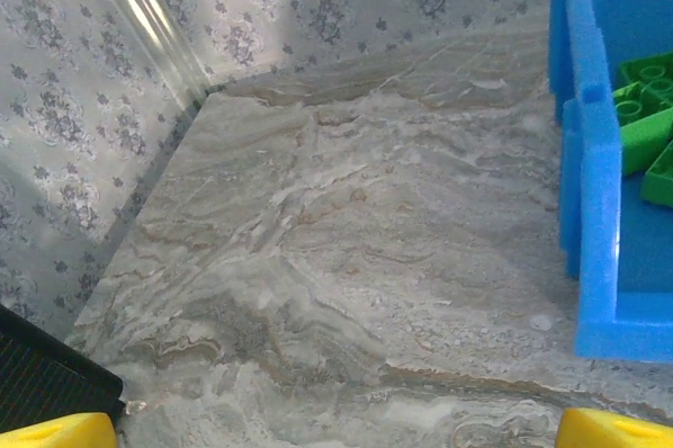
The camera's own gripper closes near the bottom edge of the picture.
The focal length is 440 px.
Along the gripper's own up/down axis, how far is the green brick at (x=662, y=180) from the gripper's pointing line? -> Up: 0.015 m
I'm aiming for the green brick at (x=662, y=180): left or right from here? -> Right
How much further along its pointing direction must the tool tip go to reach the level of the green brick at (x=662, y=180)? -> Around 0.164 m
